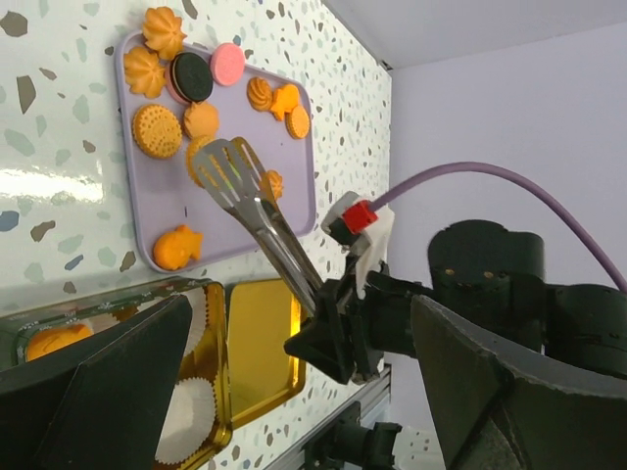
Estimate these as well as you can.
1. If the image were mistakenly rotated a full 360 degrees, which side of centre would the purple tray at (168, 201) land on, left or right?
left
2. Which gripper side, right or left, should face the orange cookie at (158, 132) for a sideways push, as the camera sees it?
left
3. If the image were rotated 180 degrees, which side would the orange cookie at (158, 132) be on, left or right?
right
